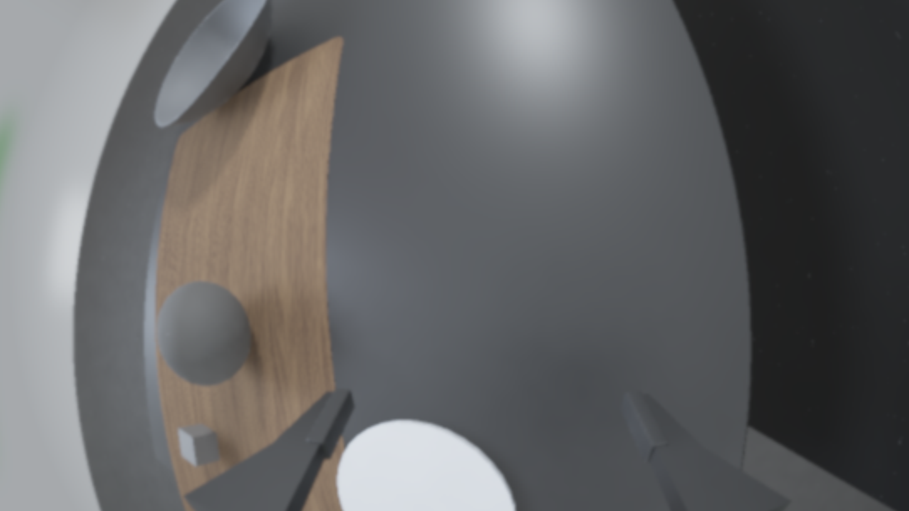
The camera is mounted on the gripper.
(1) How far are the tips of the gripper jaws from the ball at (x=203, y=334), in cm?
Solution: 16.4 cm
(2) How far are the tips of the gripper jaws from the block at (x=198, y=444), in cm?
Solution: 25.3 cm
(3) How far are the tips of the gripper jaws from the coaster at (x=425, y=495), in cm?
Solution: 10.1 cm
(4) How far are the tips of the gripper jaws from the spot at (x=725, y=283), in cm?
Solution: 12.4 cm
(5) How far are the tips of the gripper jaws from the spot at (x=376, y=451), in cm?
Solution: 10.5 cm
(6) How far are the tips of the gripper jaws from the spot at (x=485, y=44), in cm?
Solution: 20.3 cm
